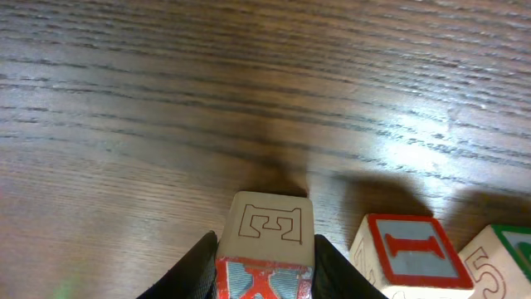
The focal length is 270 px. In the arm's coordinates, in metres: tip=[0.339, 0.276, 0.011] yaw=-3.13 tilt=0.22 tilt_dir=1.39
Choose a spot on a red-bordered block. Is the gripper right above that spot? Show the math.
Red-bordered block: pixel (404, 241)
Spot straight below the gripper: (262, 247)
Gap right in the picture ≈ 0.052 m
Gap up in the picture ≈ -0.003 m
Picture right, in the arm's axes = (cos(yaw), sin(yaw)) = (cos(-3.13), sin(-3.13)) = (-1.000, -0.012)
Picture up, in the arm's axes = (-sin(yaw), cos(yaw)) = (0.012, -1.000)
Move = gap right × picture right + gap up × picture up = 0.052 × (-1.000, -0.012) + (-0.003) × (0.012, -1.000) = (-0.052, 0.002) m
Goal = tip + move = (0.339, 0.276) + (-0.052, 0.002) = (0.287, 0.278) m
Distance to move = √((-0.052)² + 0.002²) = 0.052 m
Lined up (within 0.02 m)? 0.052 ≥ 0.02, so no
